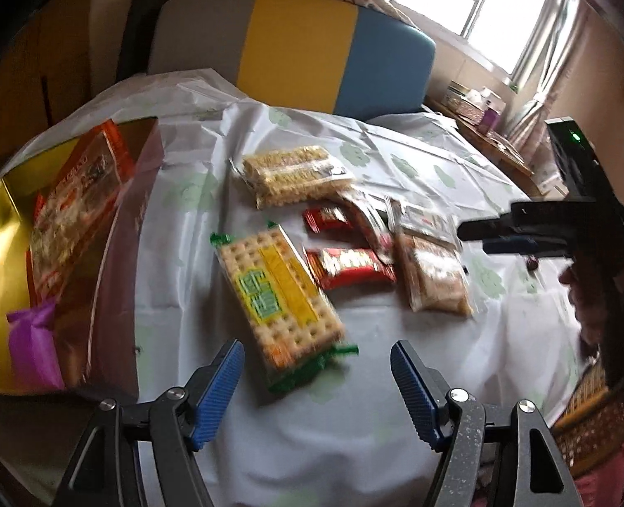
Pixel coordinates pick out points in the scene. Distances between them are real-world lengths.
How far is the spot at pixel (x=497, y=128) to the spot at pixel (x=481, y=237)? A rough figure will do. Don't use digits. One hundred sixty-nine centimetres.
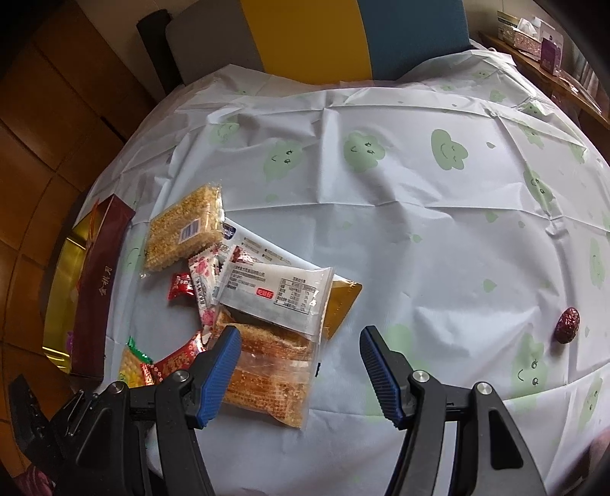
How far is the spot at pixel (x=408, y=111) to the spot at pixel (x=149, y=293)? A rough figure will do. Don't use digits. Thirty-seven centimetres.
